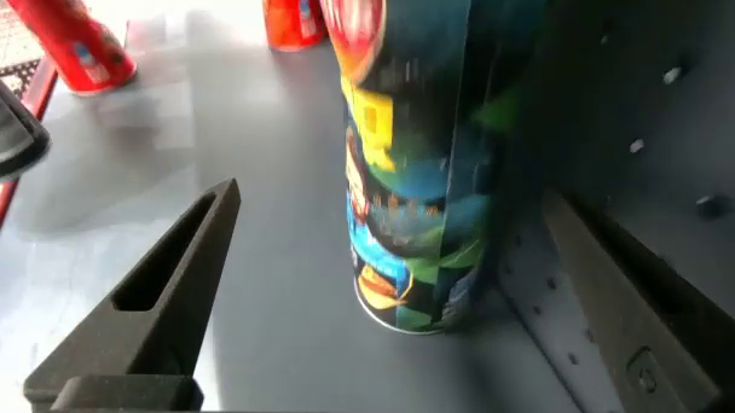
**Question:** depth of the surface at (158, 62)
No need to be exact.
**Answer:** 17 inches

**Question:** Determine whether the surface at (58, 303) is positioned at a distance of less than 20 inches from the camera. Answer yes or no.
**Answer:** Yes

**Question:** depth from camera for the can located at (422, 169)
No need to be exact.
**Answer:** 5 inches

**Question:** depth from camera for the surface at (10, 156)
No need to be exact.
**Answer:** 10 inches

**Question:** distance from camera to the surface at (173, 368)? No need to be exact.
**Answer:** 3 inches

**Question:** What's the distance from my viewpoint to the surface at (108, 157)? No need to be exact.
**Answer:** 13 inches

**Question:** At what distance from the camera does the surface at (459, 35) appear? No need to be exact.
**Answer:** 4 inches

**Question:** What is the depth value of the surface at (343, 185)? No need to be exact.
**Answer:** 11 inches

